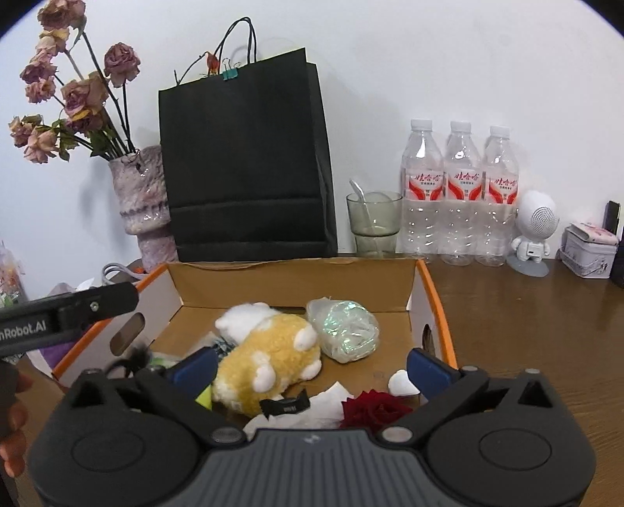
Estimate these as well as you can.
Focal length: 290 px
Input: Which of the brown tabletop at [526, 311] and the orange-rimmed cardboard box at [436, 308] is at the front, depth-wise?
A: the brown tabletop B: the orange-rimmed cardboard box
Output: B: the orange-rimmed cardboard box
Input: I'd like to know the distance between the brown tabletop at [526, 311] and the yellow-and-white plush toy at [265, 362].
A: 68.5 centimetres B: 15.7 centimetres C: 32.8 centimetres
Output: C: 32.8 centimetres
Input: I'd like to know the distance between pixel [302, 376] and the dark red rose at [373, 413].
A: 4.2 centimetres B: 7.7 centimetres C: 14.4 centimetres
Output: B: 7.7 centimetres
